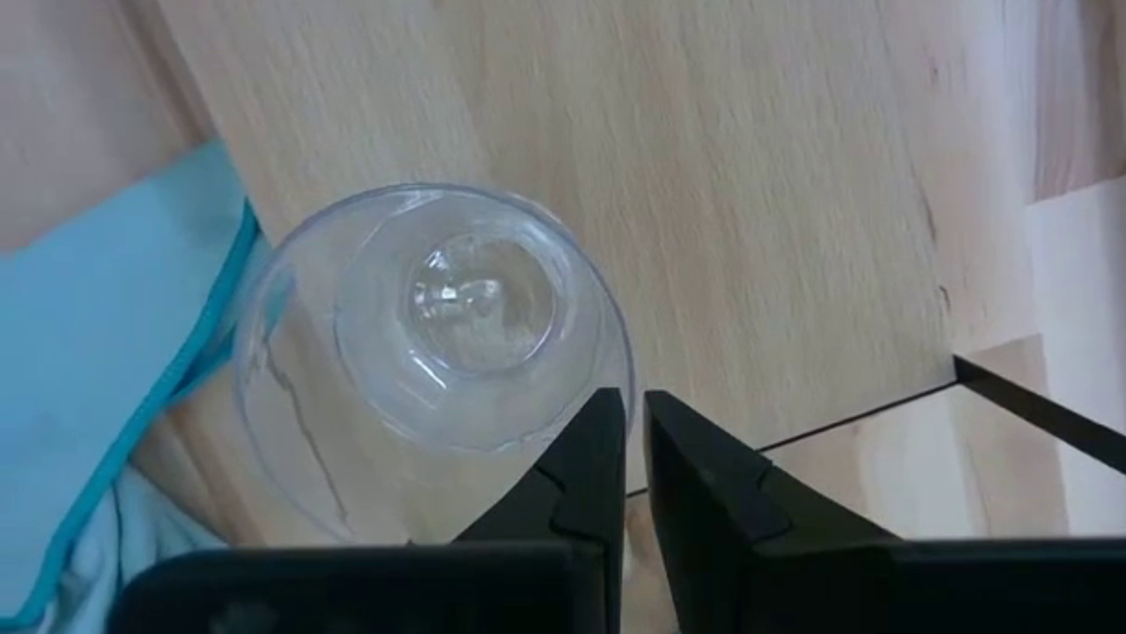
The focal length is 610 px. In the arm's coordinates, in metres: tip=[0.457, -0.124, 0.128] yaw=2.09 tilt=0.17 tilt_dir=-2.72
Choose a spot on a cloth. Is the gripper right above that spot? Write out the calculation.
Cloth: pixel (117, 291)
Where the gripper would land: (620, 324)
Gap right in the image ≈ -0.178 m
Gap up in the image ≈ 0.005 m
Image right, in the arm's axes = (cos(yaw), sin(yaw)) = (cos(2.09), sin(2.09)) = (-0.496, 0.868)
Image up, in the arm's axes = (-sin(yaw), cos(yaw)) = (-0.868, -0.496)
Move = gap right × image right + gap up × image up = -0.178 × (-0.496, 0.868) + 0.005 × (-0.868, -0.496) = (0.084, -0.157) m
Goal = tip + move = (0.457, -0.124) + (0.084, -0.157) = (0.541, -0.281) m
Length of the move = √(0.084² + (-0.157)²) = 0.178 m
Lined up (within 0.02 m)? 0.178 ≥ 0.02, so no
